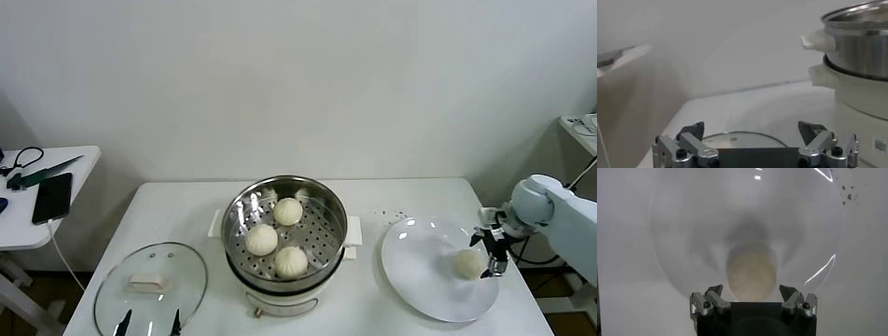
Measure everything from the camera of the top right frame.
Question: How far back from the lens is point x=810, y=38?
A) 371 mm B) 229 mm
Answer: A

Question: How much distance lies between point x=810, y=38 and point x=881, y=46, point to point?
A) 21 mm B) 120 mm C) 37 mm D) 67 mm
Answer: B

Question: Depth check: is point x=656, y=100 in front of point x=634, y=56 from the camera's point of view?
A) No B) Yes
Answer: A

